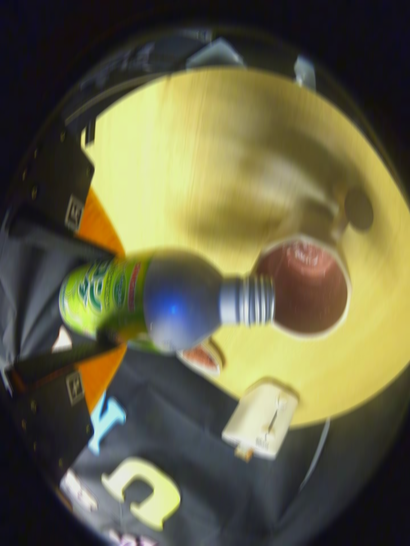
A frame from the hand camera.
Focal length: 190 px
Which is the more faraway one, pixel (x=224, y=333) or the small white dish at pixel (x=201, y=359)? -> small white dish at pixel (x=201, y=359)
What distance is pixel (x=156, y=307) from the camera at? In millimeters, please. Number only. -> 84
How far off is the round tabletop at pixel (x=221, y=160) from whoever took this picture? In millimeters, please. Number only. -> 213
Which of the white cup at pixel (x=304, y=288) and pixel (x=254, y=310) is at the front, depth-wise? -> pixel (x=254, y=310)
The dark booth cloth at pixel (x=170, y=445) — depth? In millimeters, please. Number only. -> 435
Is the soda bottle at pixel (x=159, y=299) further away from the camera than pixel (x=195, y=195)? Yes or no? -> No.
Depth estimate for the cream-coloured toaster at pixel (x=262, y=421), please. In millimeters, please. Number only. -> 282
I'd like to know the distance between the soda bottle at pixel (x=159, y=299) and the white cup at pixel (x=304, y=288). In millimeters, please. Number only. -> 162
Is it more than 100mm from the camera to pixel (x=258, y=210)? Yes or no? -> Yes.
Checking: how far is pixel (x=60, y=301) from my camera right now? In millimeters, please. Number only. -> 118
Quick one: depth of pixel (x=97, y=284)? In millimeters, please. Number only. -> 101
